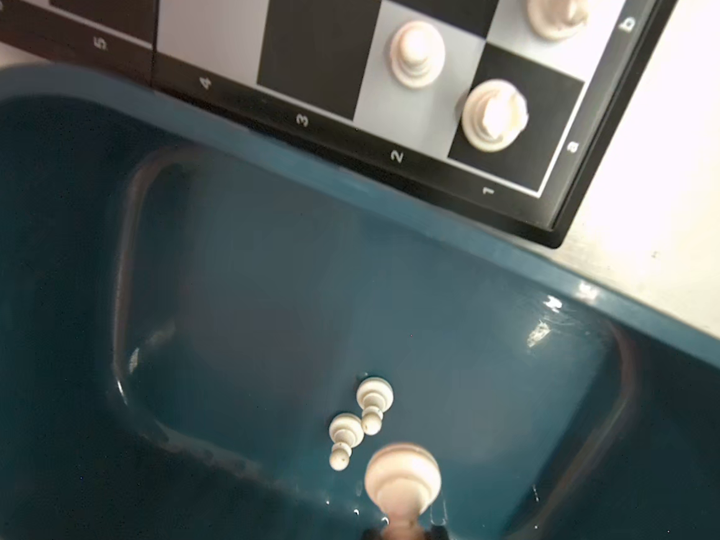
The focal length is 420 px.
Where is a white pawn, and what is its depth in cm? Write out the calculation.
Position in the image: (374, 396)
Edges: (371, 377), (381, 427)
Size in the image = sqrt((381 - 371)^2 + (427 - 377)^2) = 51 px
Physical size: about 2.2 cm
Distance = focal length * physical size / size in the image = 420 * 2.2 / 51 = 18.1 cm
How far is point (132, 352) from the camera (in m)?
0.184
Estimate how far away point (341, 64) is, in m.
0.126
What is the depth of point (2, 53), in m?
0.145
